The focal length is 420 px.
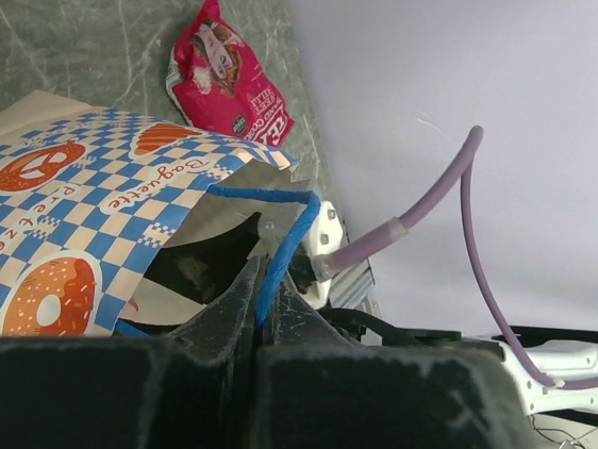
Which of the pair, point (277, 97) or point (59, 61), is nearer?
point (59, 61)

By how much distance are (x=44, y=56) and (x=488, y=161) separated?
27.25 inches

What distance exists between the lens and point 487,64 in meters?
0.692

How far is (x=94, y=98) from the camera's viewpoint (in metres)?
0.471

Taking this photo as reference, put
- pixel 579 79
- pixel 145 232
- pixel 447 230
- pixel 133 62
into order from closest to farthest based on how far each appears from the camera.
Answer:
pixel 145 232 → pixel 133 62 → pixel 579 79 → pixel 447 230

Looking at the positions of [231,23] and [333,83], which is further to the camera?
[333,83]

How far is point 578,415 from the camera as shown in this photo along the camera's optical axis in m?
0.414

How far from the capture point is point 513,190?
74.5 centimetres

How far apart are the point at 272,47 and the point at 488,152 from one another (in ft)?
1.416

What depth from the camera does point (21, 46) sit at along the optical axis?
0.411m

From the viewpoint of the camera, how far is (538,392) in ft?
1.094

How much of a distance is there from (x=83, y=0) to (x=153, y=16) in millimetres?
97

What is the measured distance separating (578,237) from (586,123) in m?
0.194

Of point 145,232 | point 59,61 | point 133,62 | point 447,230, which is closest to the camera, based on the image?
point 145,232

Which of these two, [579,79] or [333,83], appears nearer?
[579,79]

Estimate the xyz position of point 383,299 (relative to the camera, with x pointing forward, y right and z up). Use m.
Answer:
(0.983, 0.197, -0.175)

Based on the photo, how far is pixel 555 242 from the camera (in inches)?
29.20

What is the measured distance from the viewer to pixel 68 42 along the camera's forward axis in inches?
17.75

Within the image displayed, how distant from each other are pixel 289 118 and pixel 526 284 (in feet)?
1.777

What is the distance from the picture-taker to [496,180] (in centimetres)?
75.4

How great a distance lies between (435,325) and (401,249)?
18.8cm

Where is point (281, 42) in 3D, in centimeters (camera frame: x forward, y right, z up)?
(77.2, -3.3, 34.3)

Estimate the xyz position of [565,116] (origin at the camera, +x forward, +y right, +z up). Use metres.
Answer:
(0.662, 0.421, 0.171)
